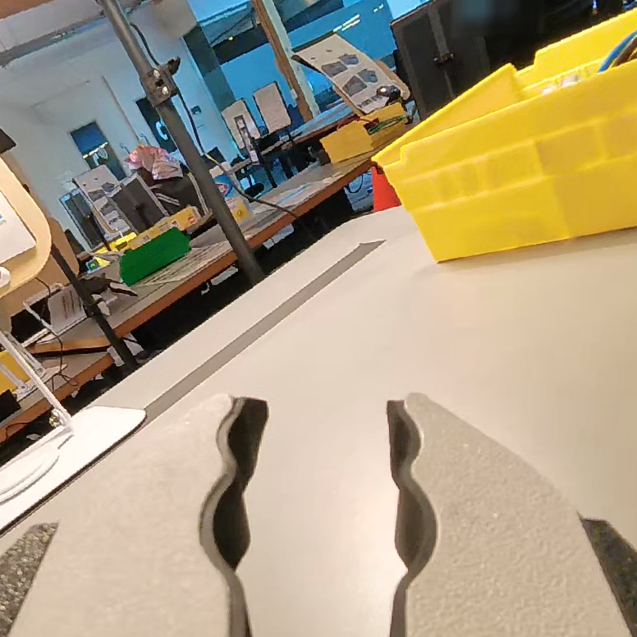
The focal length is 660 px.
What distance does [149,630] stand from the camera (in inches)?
2.78

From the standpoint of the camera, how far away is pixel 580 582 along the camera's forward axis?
0.08 m

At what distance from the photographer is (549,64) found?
0.66 metres

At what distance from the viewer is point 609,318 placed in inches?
14.42

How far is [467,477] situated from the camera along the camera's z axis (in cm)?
9.8

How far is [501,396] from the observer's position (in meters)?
0.34
